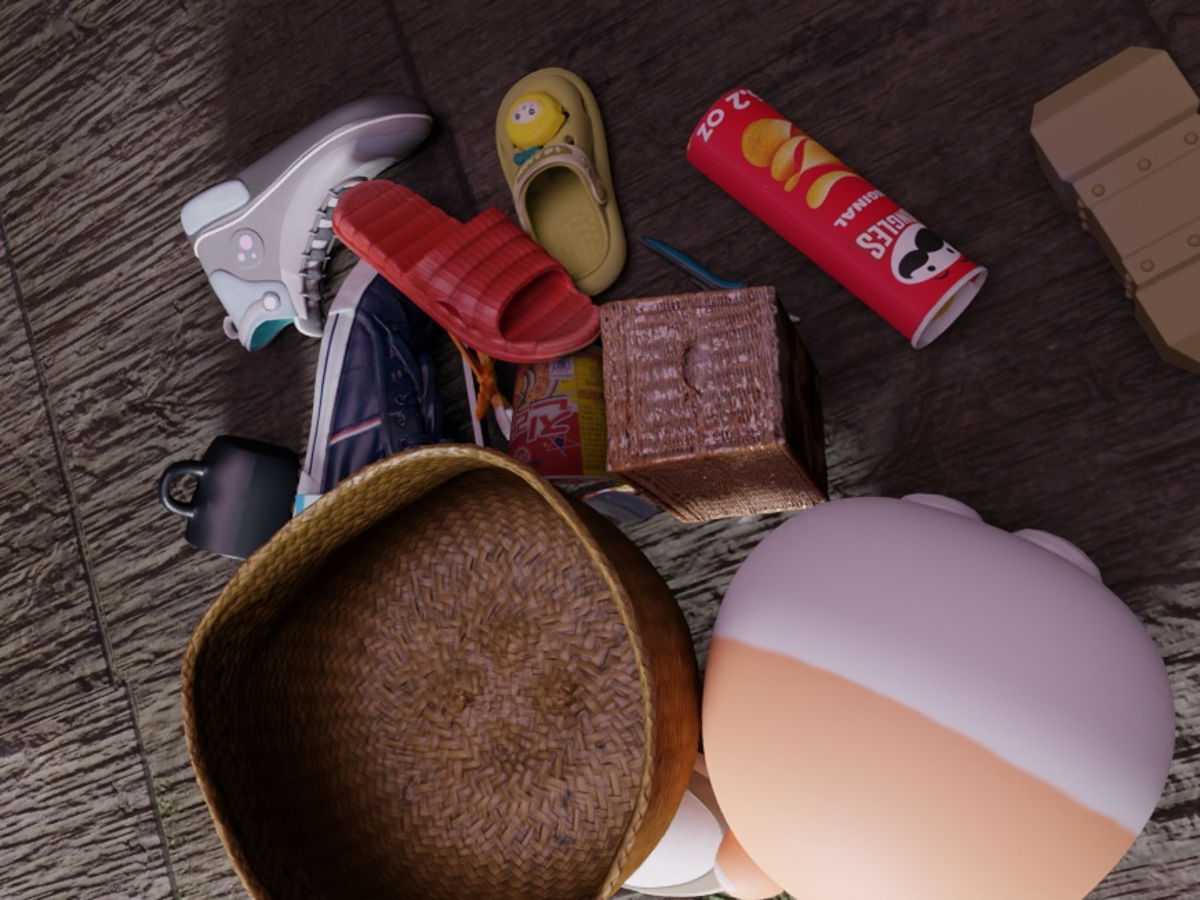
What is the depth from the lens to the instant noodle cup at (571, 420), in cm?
97.8
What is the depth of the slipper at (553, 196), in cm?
99.9
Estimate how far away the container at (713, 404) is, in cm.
86.4
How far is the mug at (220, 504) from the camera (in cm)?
110.3
